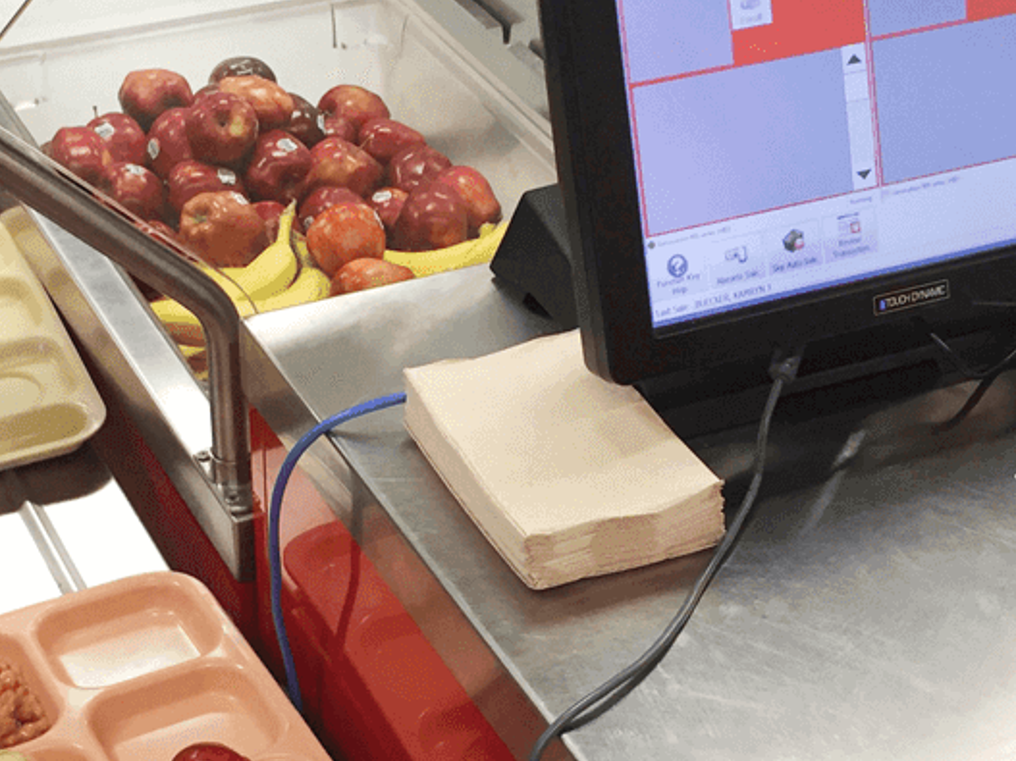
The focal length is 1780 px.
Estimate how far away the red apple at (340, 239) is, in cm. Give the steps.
Opposite edges: (307, 250), (381, 222)
Actual span ~ 8.5 cm
Span in pixels = sqrt((381 - 307)**2 + (250 - 222)**2) = 79 px
Distance = focal length * actual span / span in pixels = 1780 * 8.5 / 79 = 191.5 cm
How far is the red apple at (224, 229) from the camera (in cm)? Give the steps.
Opposite edges: (178, 231), (270, 231)
Actual span ~ 9.8 cm
Span in pixels = 270 - 178 = 92 px
Distance = focal length * actual span / span in pixels = 1780 * 9.8 / 92 = 189.6 cm
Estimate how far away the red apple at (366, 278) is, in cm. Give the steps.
Opposite edges: (330, 289), (412, 271)
Actual span ~ 8.6 cm
Span in pixels = sqrt((412 - 330)**2 + (289 - 271)**2) = 84 px
Distance = focal length * actual span / span in pixels = 1780 * 8.6 / 84 = 182.2 cm
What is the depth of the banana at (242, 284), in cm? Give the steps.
Opposite edges: (172, 338), (299, 251)
Actual span ~ 16.2 cm
Span in pixels = sqrt((299 - 172)**2 + (338 - 251)**2) = 154 px
Distance = focal length * actual span / span in pixels = 1780 * 16.2 / 154 = 187.2 cm
